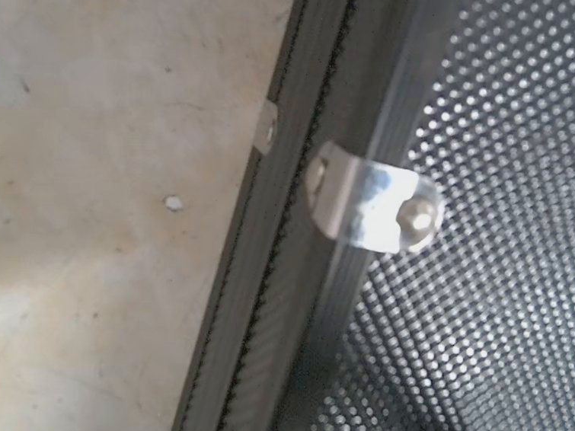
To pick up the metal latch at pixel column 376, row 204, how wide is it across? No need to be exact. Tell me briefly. Around 1 cm across.
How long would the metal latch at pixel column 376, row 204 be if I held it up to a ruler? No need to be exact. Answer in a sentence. It measures roughly 2 cm.
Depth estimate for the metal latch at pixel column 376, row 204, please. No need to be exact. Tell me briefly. Estimated at 7 cm.
